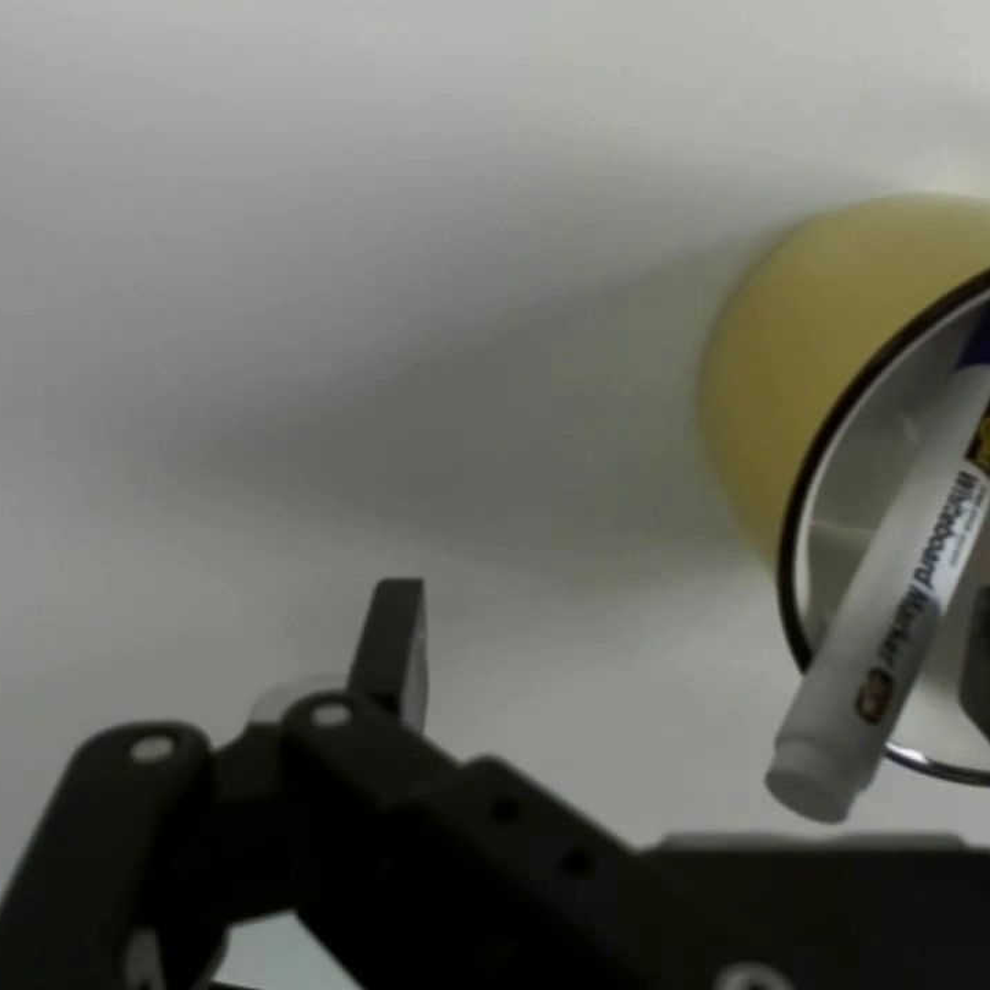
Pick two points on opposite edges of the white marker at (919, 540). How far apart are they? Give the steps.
Real size ~ 1.4 cm
Edges: (880, 523), (966, 561)
Apparent size = sqrt((966 - 880)**2 + (561 - 523)**2) = 94 px
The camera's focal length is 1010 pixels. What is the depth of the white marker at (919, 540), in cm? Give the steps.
Distance = focal length * real size / apparent size = 1010 * 1.4 / 94 = 15.0 cm
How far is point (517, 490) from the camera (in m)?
0.247
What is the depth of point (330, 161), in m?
0.211
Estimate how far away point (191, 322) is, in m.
0.224
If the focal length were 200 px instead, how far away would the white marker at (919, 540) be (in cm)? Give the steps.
Distance = focal length * real size / apparent size = 200 * 1.4 / 94 = 3.0 cm
